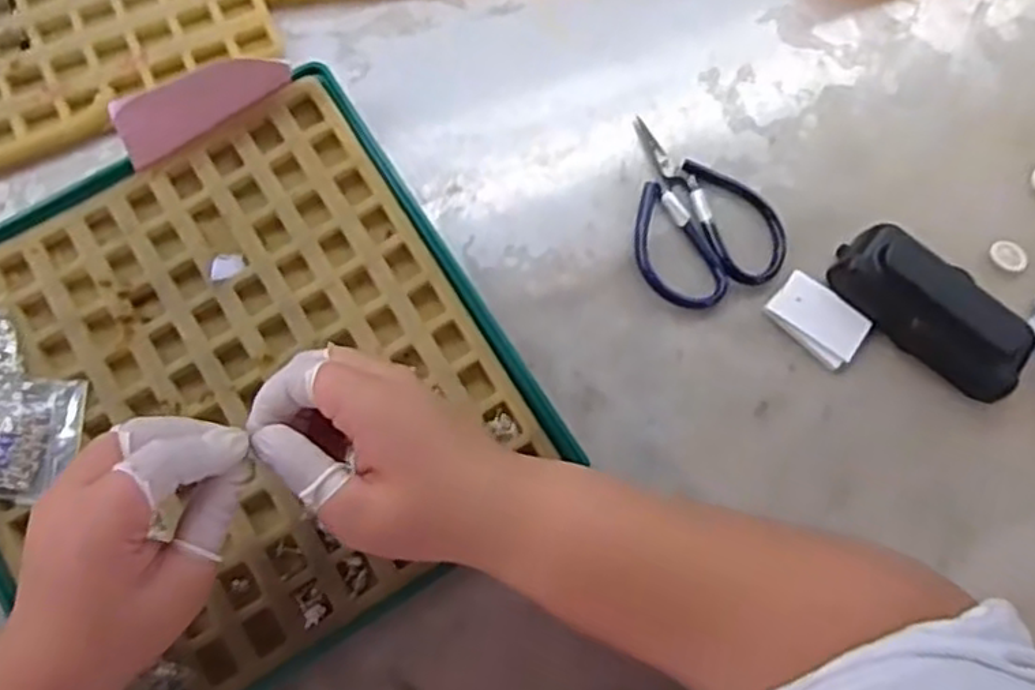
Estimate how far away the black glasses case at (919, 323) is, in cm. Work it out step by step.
Edge pixels: (839, 247), (1020, 377)
True span: about 12.2 cm
Apparent span = sqrt((1020 - 839)^2 + (377 - 247)^2) = 223 px
Focal length: about 850 px
Depth = focal length * true span / apparent span = 850 * 12.2 / 223 = 46.5 cm
